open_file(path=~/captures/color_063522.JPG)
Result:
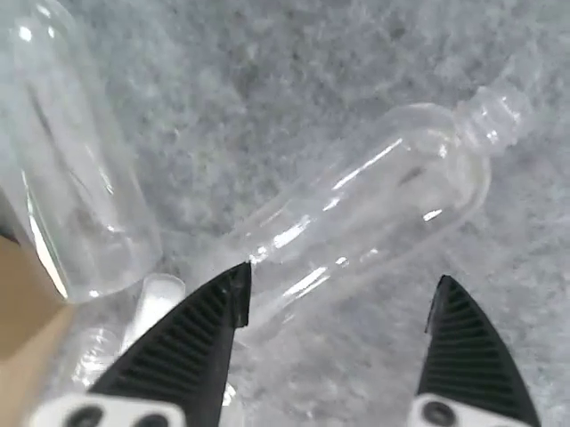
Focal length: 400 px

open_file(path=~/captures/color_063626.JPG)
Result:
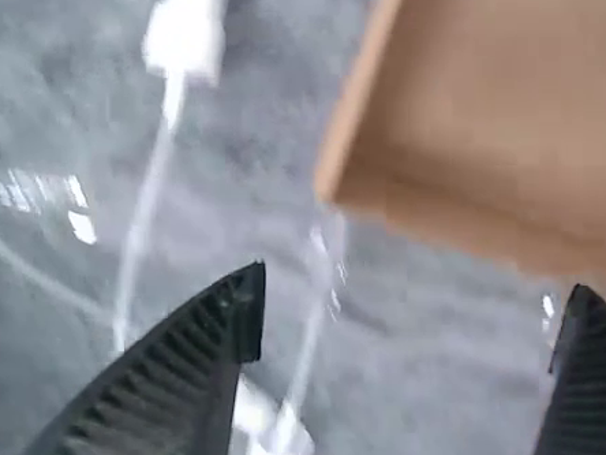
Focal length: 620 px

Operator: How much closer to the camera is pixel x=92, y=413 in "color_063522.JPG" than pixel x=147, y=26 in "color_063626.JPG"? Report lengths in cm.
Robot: 15.4 centimeters.
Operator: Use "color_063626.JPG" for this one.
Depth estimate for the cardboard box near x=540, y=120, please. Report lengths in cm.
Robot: About 22.2 centimeters.
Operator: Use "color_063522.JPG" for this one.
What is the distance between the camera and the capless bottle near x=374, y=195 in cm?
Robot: About 15.0 centimeters.
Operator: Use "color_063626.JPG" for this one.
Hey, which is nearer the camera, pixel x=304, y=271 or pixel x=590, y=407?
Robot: Pixel x=590, y=407.
